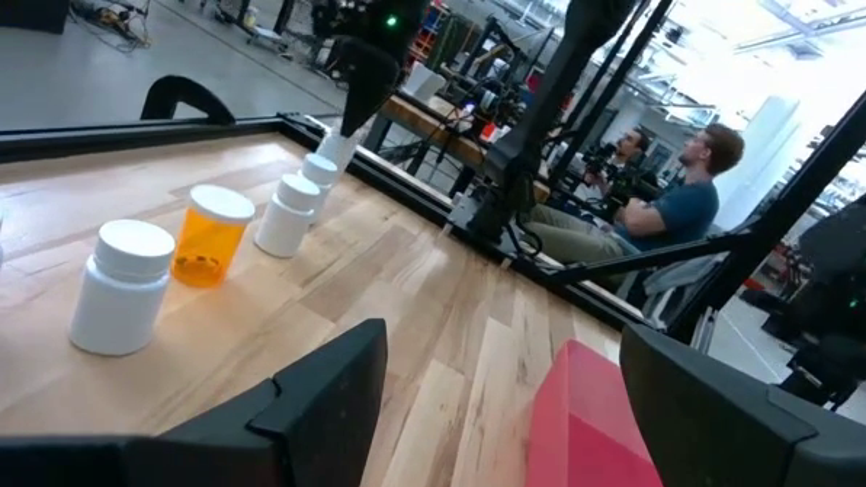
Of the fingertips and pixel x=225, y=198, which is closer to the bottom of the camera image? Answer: The fingertips.
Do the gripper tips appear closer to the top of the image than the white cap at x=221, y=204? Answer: No.
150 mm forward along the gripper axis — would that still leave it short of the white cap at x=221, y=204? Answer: Yes.
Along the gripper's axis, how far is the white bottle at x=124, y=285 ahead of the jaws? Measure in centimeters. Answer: 13.2 cm.
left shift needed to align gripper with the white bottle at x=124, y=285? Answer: Yes.
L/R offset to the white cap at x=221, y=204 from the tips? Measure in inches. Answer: 7.4 in left.
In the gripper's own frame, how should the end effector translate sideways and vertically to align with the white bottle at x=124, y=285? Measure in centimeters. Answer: 19.3 cm left, 3.9 cm down.
